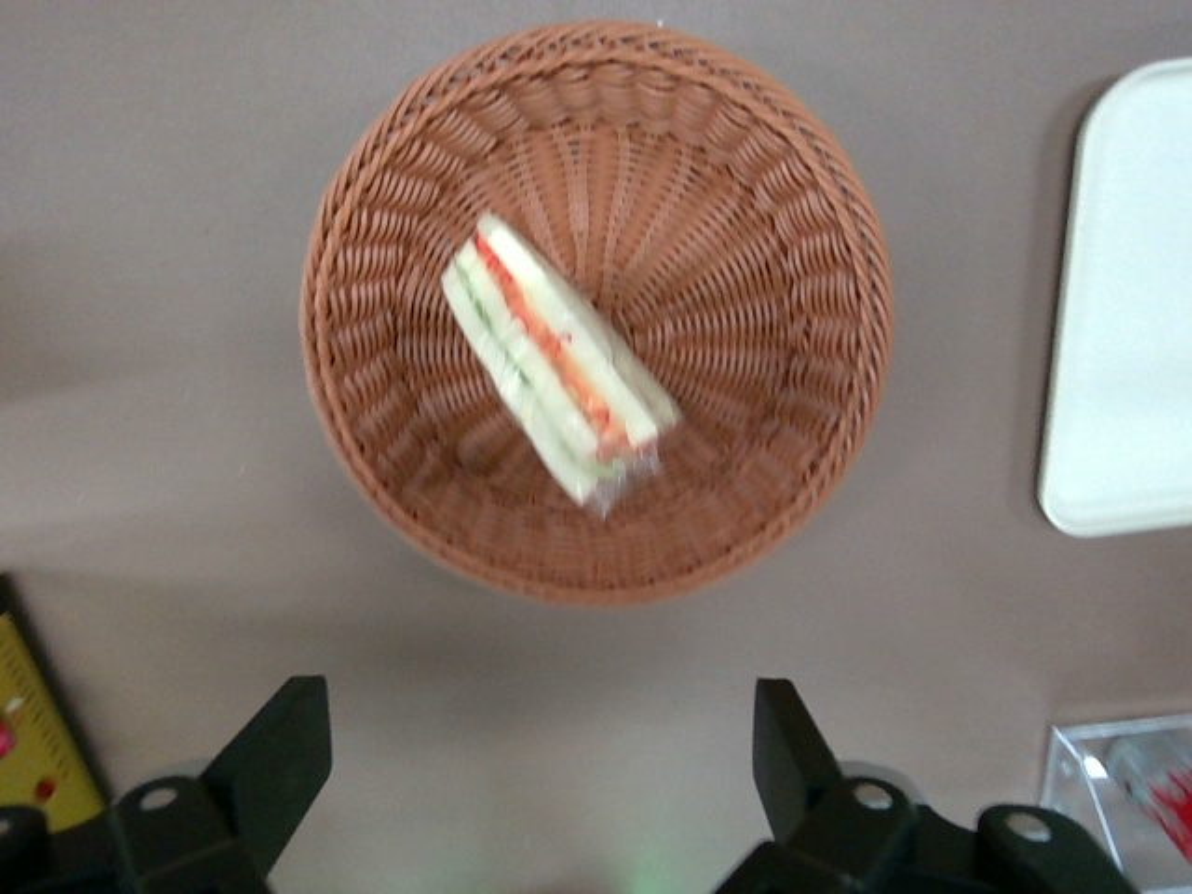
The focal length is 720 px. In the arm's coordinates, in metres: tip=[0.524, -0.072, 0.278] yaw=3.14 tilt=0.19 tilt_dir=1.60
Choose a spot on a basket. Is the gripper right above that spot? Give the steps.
Basket: at (783, 226)
Going straight down, the gripper lands at: (567, 453)
Offset right in the image ~ 0.111 m
Offset up in the image ~ 0.085 m
Image right, in the arm's axes = (cos(yaw), sin(yaw)) = (cos(3.14), sin(3.14)) = (-1.000, 0.002)
Image up, in the arm's axes = (-sin(yaw), cos(yaw)) = (-0.002, -1.000)
Move = offset right * image right + offset up * image up = 0.111 * (-1.000, 0.002) + 0.085 * (-0.002, -1.000) = (-0.111, -0.085) m
Target = tip + move = (0.524, -0.072) + (-0.111, -0.085) = (0.413, -0.157) m
Length of the move = sqrt((-0.111)**2 + (-0.085)**2) = 0.140 m
Lined up (within 0.02 m)? 0.140 >= 0.02, so no
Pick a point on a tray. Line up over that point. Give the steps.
Tray: at (1125, 317)
Going straight down, the gripper lands at: (567, 453)
Offset right in the image ~ 0.317 m
Offset up in the image ~ 0.032 m
Image right, in the arm's axes = (cos(yaw), sin(yaw)) = (cos(3.14), sin(3.14)) = (-1.000, 0.002)
Image up, in the arm's axes = (-sin(yaw), cos(yaw)) = (-0.002, -1.000)
Move = offset right * image right + offset up * image up = 0.317 * (-1.000, 0.002) + 0.032 * (-0.002, -1.000) = (-0.317, -0.031) m
Target = tip + move = (0.524, -0.072) + (-0.317, -0.031) = (0.207, -0.103) m
Length of the move = sqrt((-0.317)**2 + (-0.031)**2) = 0.319 m
Lined up before moving (within 0.02 m)? 0.319 >= 0.02, so no
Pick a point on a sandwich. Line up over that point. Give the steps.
Sandwich: at (555, 365)
Going straight down, the gripper lands at: (567, 453)
Offset right in the image ~ -0.005 m
Offset up in the image ~ 0.032 m
Image right, in the arm's axes = (cos(yaw), sin(yaw)) = (cos(3.14), sin(3.14)) = (-1.000, 0.002)
Image up, in the arm's axes = (-sin(yaw), cos(yaw)) = (-0.002, -1.000)
Move = offset right * image right + offset up * image up = -0.005 * (-1.000, 0.002) + 0.032 * (-0.002, -1.000) = (0.005, -0.032) m
Target = tip + move = (0.524, -0.072) + (0.005, -0.032) = (0.529, -0.104) m
Length of the move = sqrt(0.005**2 + (-0.032)**2) = 0.032 m
Lined up before moving (within 0.02 m)? 0.032 >= 0.02, so no
